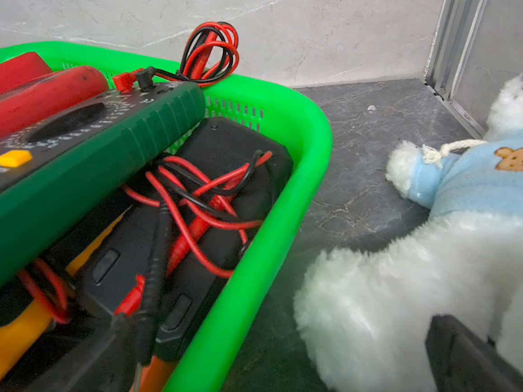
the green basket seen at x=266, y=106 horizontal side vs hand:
Left.
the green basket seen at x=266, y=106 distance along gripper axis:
166 mm.
